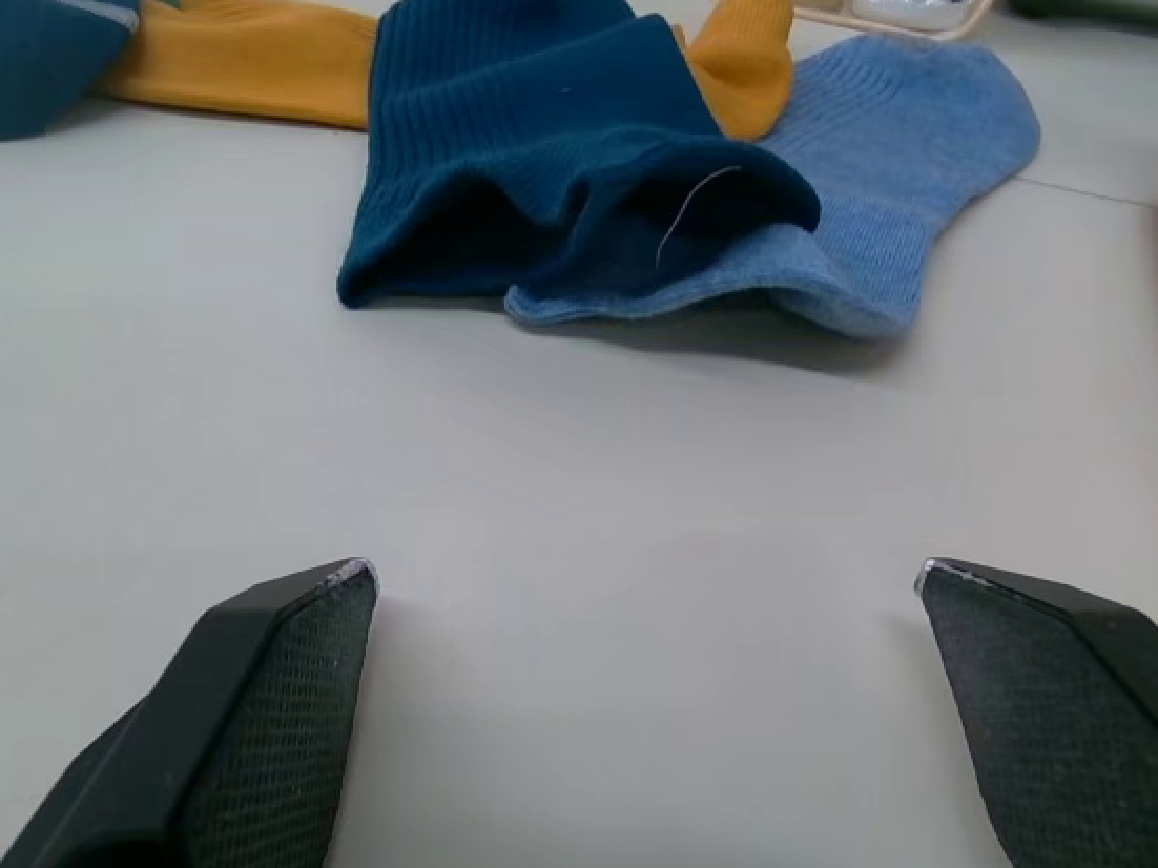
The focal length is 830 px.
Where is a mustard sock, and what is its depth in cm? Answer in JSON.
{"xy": [244, 57], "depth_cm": 21.3}
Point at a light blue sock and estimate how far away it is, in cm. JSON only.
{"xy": [900, 131], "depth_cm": 22.9}
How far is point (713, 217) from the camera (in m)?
0.16
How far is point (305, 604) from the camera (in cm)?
8.3
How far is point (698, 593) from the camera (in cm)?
11.3
